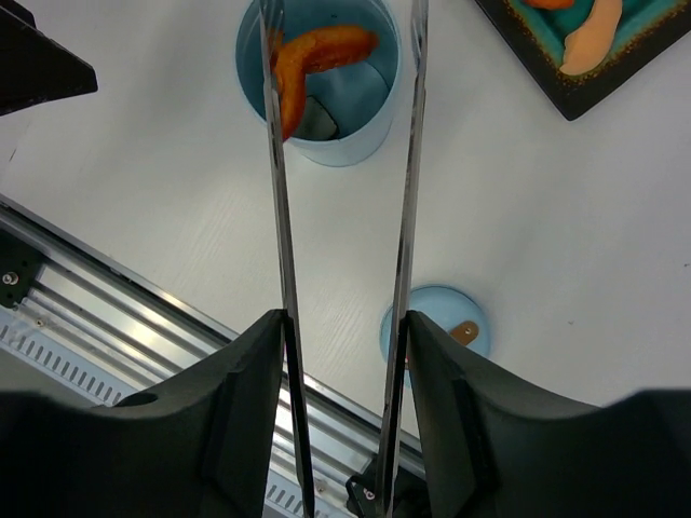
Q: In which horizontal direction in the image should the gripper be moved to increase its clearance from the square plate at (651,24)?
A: left
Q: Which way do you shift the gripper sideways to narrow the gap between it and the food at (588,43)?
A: right
